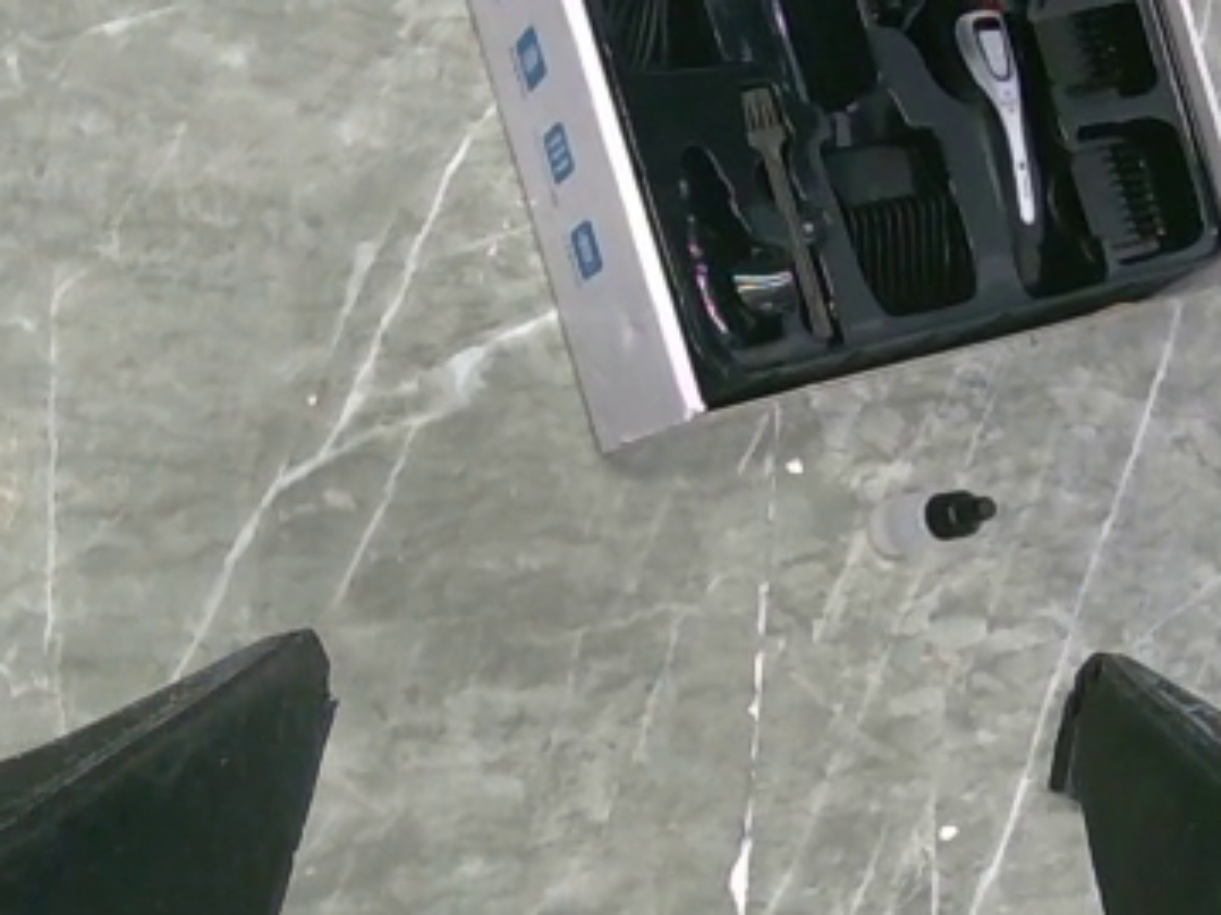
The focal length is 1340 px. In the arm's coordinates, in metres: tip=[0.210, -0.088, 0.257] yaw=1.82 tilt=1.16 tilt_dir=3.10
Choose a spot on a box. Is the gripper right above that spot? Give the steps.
Box: pixel (681, 284)
Spot straight below the gripper: (221, 723)
Offset right in the picture ≈ 0.103 m
Offset up in the picture ≈ 0.128 m
Picture right, in the arm's axes = (cos(yaw), sin(yaw)) = (cos(1.82), sin(1.82)) = (-0.247, 0.969)
Picture up, in the arm's axes = (-sin(yaw), cos(yaw)) = (-0.969, -0.247)
Move = offset right · picture right + offset up · picture up = 0.103 · (-0.247, 0.969) + 0.128 · (-0.969, -0.247) = (-0.149, 0.068) m
New position = tip + move = (0.210, -0.088) + (-0.149, 0.068) = (0.061, -0.020) m
Length of the move = √((-0.149)² + 0.068²) = 0.164 m
Lined up (within 0.02 m)? 0.164 ≥ 0.02, so no
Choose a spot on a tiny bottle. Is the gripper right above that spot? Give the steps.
Tiny bottle: pixel (909, 525)
Spot straight below the gripper: (221, 723)
Offset right in the picture ≈ 0.230 m
Offset up in the picture ≈ 0.079 m
Picture right, in the arm's axes = (cos(yaw), sin(yaw)) = (cos(1.82), sin(1.82)) = (-0.247, 0.969)
Picture up, in the arm's axes = (-sin(yaw), cos(yaw)) = (-0.969, -0.247)
Move = offset right · picture right + offset up · picture up = 0.230 · (-0.247, 0.969) + 0.079 · (-0.969, -0.247) = (-0.133, 0.203) m
New position = tip + move = (0.210, -0.088) + (-0.133, 0.203) = (0.077, 0.115) m
Length of the move = √((-0.133)² + 0.203²) = 0.243 m
Lined up (within 0.02 m)? 0.243 ≥ 0.02, so no
